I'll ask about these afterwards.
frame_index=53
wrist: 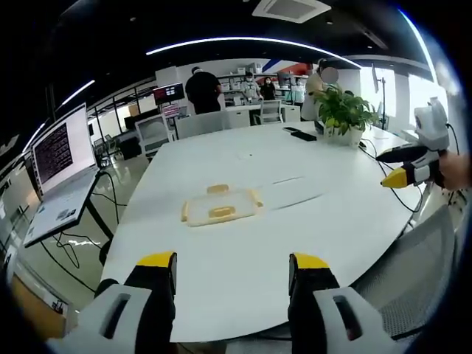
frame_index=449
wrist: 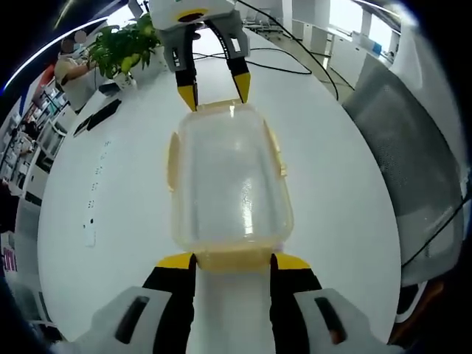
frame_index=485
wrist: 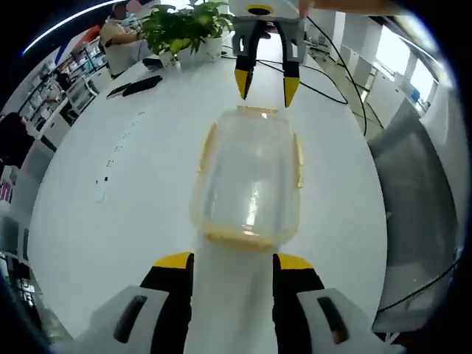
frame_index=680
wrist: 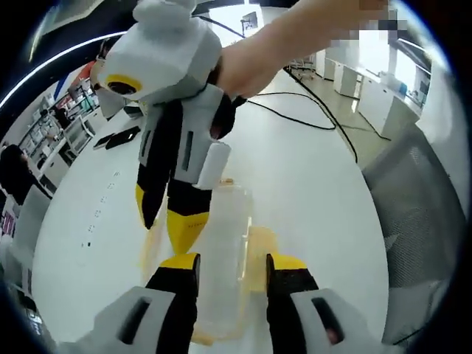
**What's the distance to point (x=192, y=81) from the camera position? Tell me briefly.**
Roughly 72 millimetres.

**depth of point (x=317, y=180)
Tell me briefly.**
255 millimetres from the camera.

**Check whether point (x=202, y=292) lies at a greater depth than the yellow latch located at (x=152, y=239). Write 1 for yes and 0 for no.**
0

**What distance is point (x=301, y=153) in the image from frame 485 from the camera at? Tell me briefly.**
It's about 258 millimetres away.

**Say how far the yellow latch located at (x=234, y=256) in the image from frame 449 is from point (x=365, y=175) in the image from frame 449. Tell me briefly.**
About 257 millimetres apart.

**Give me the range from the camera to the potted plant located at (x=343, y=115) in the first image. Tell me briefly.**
Roughly 605 millimetres from the viewpoint.

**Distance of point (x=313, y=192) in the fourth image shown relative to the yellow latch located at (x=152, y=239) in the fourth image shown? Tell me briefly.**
I get 279 millimetres.

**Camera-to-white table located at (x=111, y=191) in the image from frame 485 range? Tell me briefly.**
It's 239 millimetres away.

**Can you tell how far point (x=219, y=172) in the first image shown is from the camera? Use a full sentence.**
Point (x=219, y=172) in the first image shown sits about 565 millimetres away.

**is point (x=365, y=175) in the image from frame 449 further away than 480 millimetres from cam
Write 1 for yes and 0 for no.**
0

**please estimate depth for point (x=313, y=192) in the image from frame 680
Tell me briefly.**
Close to 241 millimetres.

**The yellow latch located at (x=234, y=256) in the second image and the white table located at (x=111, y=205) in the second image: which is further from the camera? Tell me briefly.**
The white table is farther.

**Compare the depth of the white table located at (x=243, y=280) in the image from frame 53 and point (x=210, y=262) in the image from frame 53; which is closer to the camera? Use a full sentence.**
The white table located at (x=243, y=280) in the image from frame 53 is nearer the lens.

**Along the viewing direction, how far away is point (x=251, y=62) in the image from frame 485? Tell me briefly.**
The depth is 164 millimetres.

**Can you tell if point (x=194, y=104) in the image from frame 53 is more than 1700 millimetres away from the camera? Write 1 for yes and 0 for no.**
1

